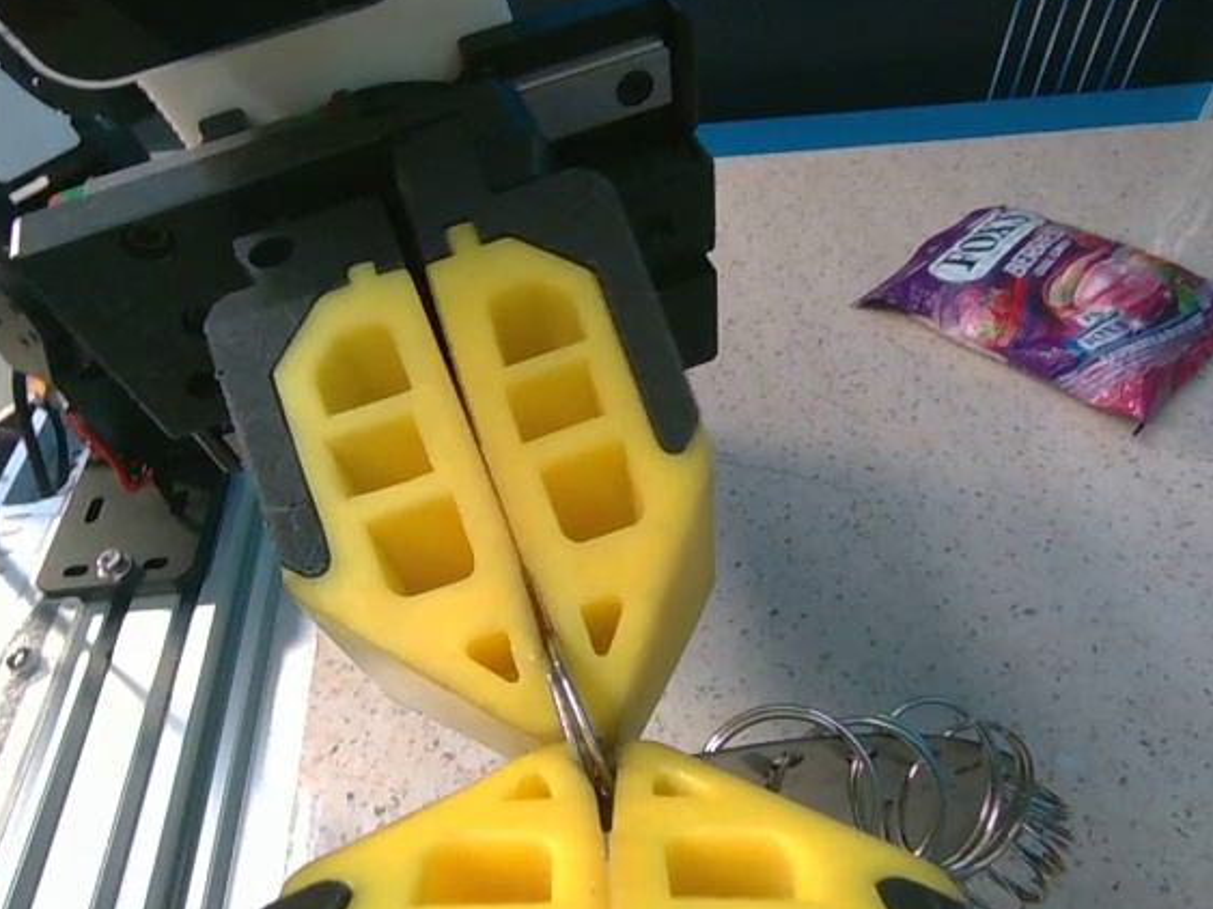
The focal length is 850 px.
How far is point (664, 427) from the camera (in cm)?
9.9
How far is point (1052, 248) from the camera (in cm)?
45.5
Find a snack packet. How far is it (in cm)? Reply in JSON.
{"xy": [1084, 311], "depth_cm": 42.7}
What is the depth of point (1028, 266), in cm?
44.9
